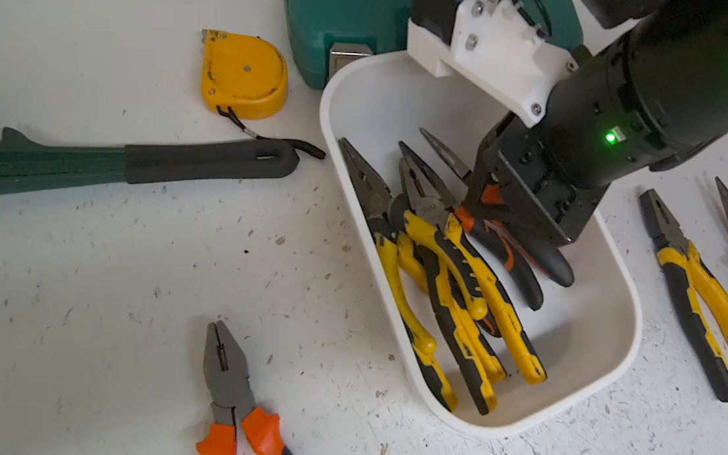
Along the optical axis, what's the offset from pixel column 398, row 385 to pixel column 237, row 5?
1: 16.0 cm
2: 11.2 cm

2

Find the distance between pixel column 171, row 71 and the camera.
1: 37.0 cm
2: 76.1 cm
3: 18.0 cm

1

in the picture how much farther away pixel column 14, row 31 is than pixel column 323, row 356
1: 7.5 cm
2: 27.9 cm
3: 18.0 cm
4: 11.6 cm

1

